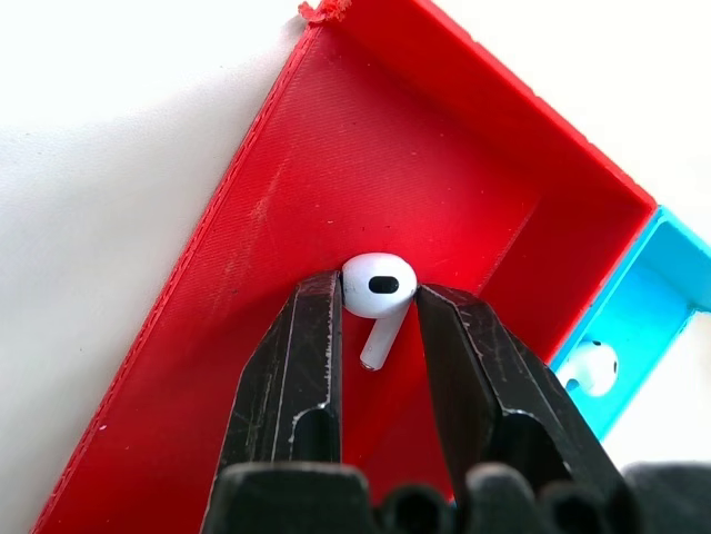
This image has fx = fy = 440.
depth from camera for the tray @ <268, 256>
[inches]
3.9 in

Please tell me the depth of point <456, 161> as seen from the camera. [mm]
104 mm

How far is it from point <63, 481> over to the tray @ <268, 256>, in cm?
6.9 cm

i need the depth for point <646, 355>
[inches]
5.5 in

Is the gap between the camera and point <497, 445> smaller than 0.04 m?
no

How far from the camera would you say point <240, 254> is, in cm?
9.7 cm

